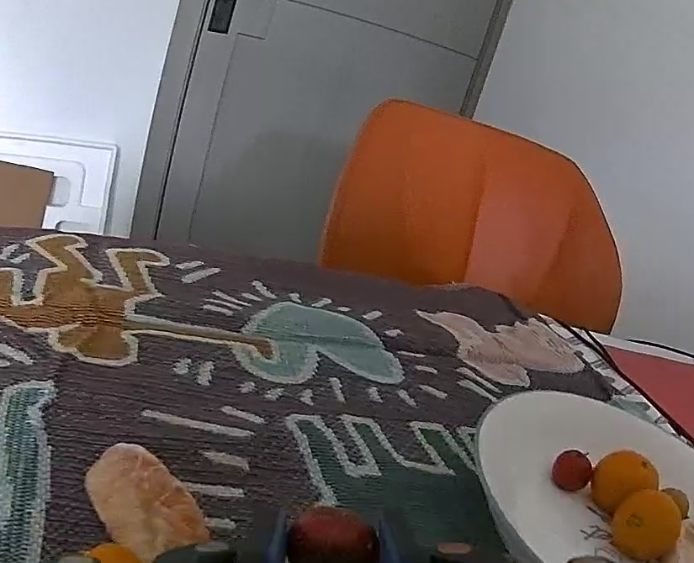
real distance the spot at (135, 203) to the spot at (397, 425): 4.8 feet
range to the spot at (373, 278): 1.8 feet
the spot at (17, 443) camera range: 0.8 feet
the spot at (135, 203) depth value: 5.4 feet
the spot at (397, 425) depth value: 1.2 feet
